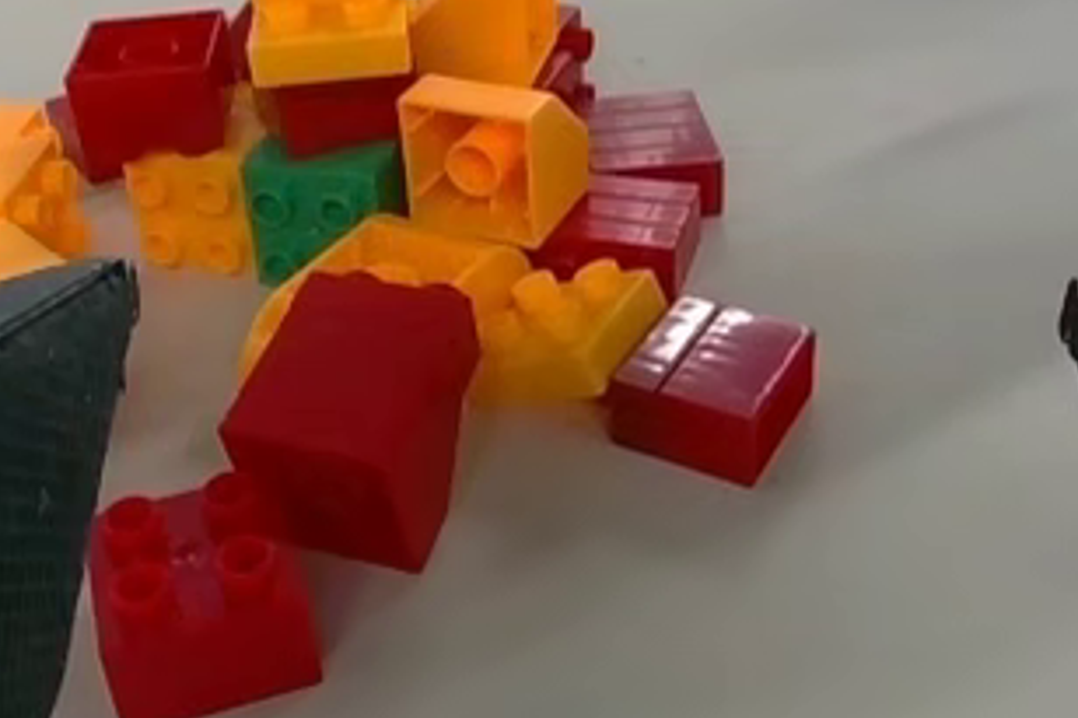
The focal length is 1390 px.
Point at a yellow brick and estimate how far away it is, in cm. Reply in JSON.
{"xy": [561, 337], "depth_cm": 25.0}
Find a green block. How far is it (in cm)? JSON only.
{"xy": [306, 204], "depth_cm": 29.2}
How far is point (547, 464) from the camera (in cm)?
24.8
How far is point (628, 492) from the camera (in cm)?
24.0
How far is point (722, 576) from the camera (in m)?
0.221
